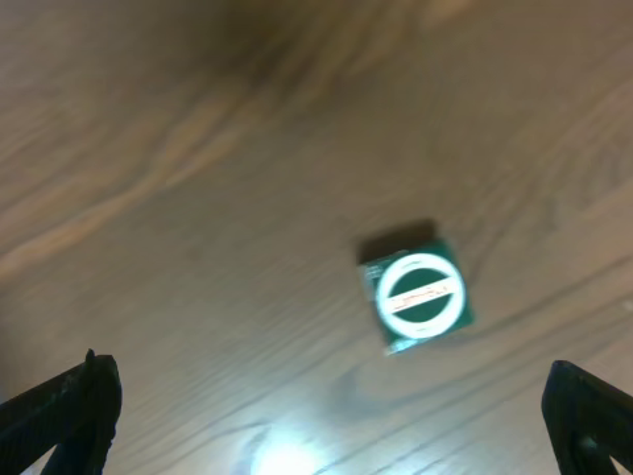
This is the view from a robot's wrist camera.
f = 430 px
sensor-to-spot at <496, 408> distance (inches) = 12.2
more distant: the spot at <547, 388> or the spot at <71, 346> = spot at <71, 346>
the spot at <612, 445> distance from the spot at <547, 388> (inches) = 0.9
